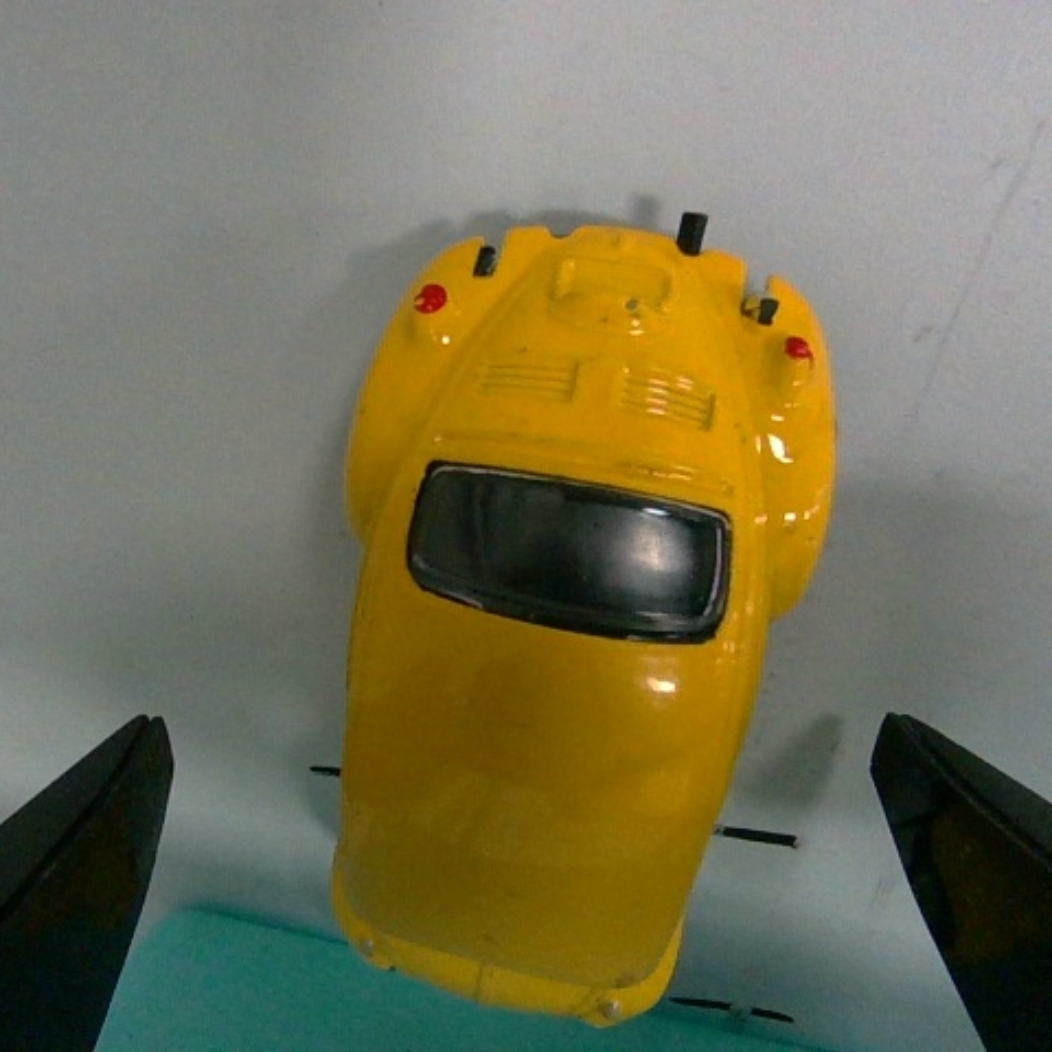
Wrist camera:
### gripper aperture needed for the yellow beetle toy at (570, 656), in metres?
Looks like 0.037 metres.

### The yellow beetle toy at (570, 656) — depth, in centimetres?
Close to 7.5 centimetres.

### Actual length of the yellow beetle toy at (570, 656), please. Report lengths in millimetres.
I'd put the yellow beetle toy at (570, 656) at 88 millimetres.

